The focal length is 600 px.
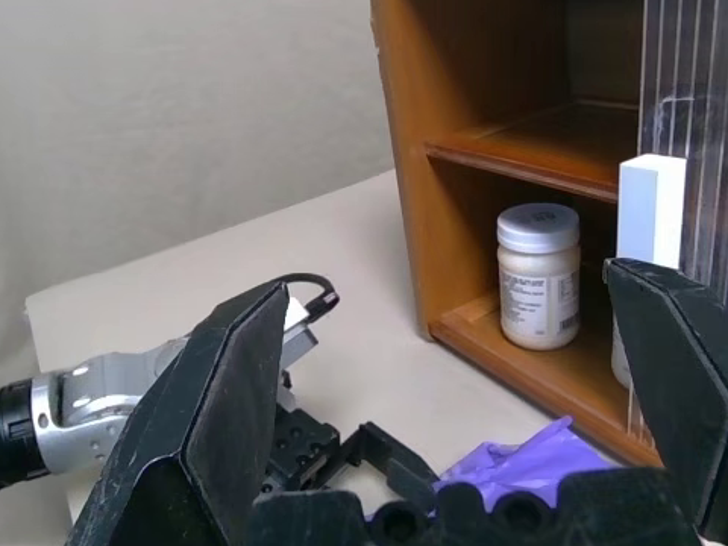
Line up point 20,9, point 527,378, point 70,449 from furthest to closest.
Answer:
point 20,9, point 527,378, point 70,449

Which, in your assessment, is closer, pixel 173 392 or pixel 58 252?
pixel 173 392

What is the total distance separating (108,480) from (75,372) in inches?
12.06

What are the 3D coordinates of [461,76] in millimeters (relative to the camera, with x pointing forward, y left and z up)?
(456, -76, 153)

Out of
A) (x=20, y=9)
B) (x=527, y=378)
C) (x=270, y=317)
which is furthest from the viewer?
(x=20, y=9)

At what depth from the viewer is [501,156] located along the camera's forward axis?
15.45 inches

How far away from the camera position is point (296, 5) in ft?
2.73

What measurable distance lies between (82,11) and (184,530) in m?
0.81

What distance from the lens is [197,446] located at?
0.232 feet

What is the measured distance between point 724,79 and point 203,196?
0.73 meters

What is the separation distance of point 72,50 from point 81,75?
0.03 meters

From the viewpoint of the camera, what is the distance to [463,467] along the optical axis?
312 millimetres

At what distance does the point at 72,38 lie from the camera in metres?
0.73

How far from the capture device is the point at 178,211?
85.5cm

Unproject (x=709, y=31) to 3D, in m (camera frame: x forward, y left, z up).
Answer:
(0.240, -0.143, 0.100)

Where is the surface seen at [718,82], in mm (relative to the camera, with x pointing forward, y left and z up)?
(245, -150, 81)

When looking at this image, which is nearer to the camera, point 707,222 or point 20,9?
point 707,222

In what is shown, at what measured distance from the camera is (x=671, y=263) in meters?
0.29

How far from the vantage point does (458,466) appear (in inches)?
12.44

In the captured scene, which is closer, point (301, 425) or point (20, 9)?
point (301, 425)

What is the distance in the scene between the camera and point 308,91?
88.1 cm

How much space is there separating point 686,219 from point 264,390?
255 millimetres

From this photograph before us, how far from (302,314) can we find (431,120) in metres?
0.19
